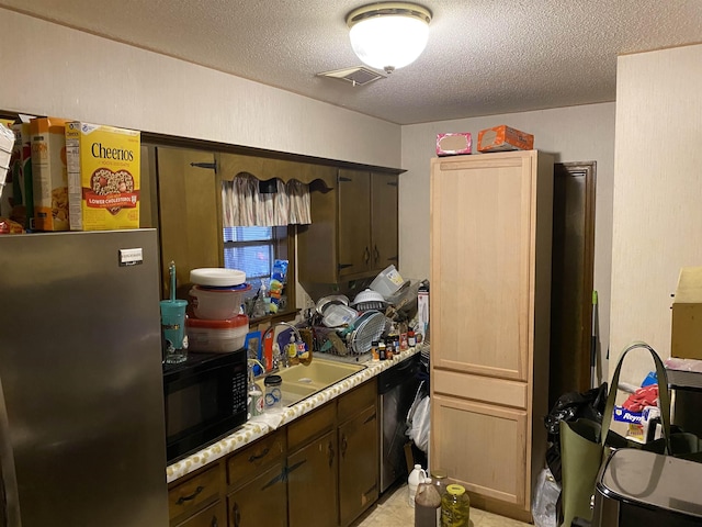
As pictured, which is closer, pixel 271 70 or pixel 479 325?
pixel 271 70

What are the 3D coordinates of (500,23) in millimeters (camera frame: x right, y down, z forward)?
(533, -854, 1878)

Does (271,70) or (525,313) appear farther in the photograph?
(525,313)

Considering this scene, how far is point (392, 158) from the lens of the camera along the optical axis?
155 inches

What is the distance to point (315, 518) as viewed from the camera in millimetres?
2672

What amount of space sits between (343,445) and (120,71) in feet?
6.94

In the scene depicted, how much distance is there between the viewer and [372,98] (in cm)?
304

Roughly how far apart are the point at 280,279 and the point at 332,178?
712 millimetres

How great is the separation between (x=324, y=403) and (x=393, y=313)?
1.14 meters

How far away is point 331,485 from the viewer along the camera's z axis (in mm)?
2795

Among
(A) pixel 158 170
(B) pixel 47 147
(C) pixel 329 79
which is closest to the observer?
(B) pixel 47 147

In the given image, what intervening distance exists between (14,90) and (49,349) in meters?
0.93

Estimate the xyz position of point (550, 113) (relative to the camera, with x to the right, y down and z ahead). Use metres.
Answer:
(1.32, -0.99, 3.50)

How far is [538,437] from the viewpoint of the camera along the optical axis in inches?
124

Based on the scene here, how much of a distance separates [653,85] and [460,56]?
0.83 m

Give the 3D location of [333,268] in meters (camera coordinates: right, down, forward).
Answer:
(-0.11, 0.03, 3.31)

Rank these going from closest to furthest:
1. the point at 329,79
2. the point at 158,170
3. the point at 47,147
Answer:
the point at 47,147
the point at 158,170
the point at 329,79

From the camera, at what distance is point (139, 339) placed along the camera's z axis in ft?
5.24

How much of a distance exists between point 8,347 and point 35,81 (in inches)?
39.5

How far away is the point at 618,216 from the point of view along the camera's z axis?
2344mm

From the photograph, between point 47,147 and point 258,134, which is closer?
point 47,147

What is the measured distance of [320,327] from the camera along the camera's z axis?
3346mm

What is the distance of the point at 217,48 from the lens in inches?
84.3
